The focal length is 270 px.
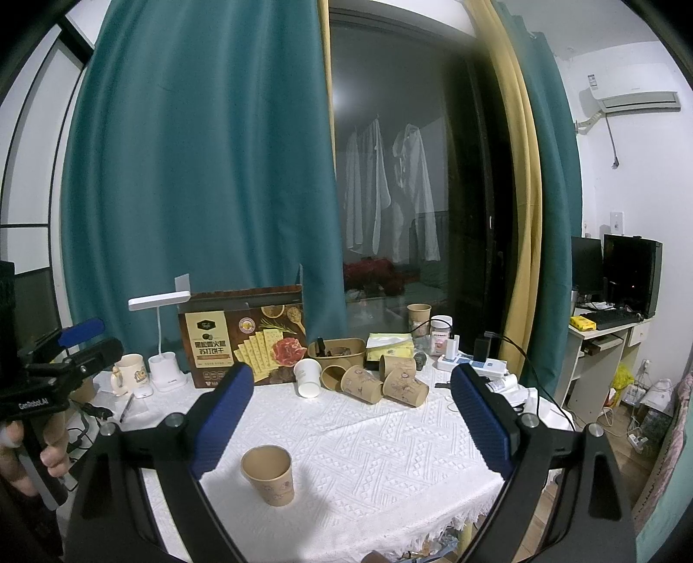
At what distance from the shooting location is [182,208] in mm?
617

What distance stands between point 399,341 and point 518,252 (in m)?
0.66

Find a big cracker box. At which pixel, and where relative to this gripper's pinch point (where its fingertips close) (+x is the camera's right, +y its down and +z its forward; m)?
[247, 338], offset (-0.259, 0.086, 0.503)

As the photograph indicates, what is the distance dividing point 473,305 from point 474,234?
0.35m

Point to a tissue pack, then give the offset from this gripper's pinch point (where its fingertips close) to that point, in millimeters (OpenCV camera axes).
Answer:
(390,344), offset (108, 110, 566)

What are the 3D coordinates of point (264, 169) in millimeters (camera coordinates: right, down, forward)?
(-243, -346, 680)

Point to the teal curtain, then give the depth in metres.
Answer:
(195, 173), 0.603 metres

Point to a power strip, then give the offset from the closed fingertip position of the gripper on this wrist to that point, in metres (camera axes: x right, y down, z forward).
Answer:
(490, 368), offset (0.368, 0.171, 0.479)

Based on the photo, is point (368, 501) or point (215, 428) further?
point (368, 501)

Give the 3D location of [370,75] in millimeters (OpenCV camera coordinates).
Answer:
(92, -940, 885)

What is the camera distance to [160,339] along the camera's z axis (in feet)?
2.01

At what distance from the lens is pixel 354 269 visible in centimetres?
121.5

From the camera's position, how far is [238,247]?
27.65 inches

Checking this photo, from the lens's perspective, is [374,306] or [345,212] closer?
[345,212]

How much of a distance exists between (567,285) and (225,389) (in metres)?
1.18

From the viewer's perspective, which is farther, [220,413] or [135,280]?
[135,280]

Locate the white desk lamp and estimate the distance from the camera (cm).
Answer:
(166,371), 61.0 cm

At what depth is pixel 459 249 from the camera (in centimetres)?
131.3

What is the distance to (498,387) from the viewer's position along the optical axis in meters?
0.53

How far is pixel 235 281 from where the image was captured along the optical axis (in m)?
0.72

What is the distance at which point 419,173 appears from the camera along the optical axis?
1219 mm

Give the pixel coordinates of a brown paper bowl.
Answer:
(338, 353)

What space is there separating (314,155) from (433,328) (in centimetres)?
59.3
